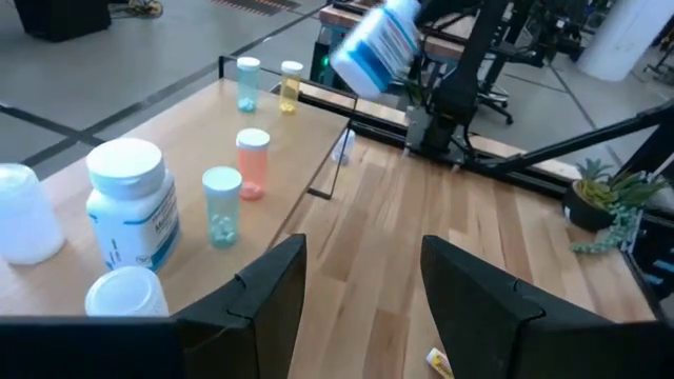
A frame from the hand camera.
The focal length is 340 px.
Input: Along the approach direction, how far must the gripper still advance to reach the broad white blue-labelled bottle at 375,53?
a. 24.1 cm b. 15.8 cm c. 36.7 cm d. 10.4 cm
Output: a.
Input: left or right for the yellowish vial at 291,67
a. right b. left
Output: b.
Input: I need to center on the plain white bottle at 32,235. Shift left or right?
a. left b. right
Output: a.
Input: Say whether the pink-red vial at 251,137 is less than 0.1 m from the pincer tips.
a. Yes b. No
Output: b.
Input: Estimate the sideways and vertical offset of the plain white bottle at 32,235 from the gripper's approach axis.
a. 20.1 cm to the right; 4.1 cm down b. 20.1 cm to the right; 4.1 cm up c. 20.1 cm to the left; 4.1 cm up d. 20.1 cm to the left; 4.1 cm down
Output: d.
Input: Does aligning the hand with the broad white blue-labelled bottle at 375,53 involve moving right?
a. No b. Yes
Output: b.
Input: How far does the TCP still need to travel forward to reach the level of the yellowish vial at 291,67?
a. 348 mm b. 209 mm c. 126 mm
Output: a.
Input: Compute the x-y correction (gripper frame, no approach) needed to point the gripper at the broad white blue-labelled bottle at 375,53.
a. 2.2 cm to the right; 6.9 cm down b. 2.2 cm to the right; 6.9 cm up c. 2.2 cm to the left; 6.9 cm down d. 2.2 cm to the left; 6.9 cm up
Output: b.
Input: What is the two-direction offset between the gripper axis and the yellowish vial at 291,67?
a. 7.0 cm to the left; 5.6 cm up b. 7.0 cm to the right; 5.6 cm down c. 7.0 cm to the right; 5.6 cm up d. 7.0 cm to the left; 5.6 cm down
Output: a.
